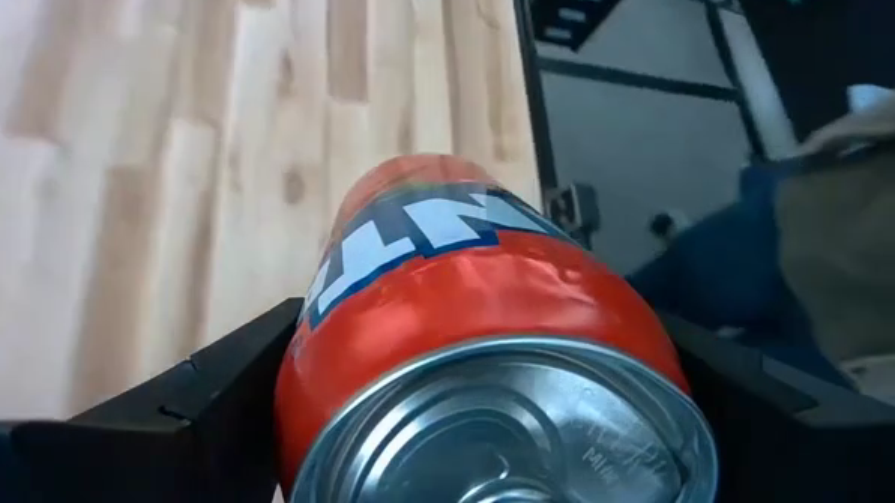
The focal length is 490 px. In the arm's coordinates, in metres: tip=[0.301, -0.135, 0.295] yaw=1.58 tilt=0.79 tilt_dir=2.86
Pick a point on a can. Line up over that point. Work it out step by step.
Can: pixel (458, 293)
Where the gripper would land: (462, 321)
Offset right in the picture ≈ -0.019 m
Offset up in the picture ≈ -0.008 m (measured in the arm's xy plane; from this camera angle, the point appears above the landing spot)
Picture right, in the arm's axes = (cos(yaw), sin(yaw)) = (cos(1.58), sin(1.58)) = (-0.009, 1.000)
Picture up, in the arm's axes = (-sin(yaw), cos(yaw)) = (-1.000, -0.009)
Move = offset right * picture right + offset up * picture up = -0.019 * (-0.009, 1.000) + (-0.008) * (-1.000, -0.009) = (0.008, -0.019) m
Goal = tip + move = (0.301, -0.135) + (0.008, -0.019) = (0.309, -0.154) m
Length of the move = sqrt(0.008^2 + (-0.019)^2) = 0.021 m
Lined up before moving (within 0.02 m)? 0.021 >= 0.02, so no
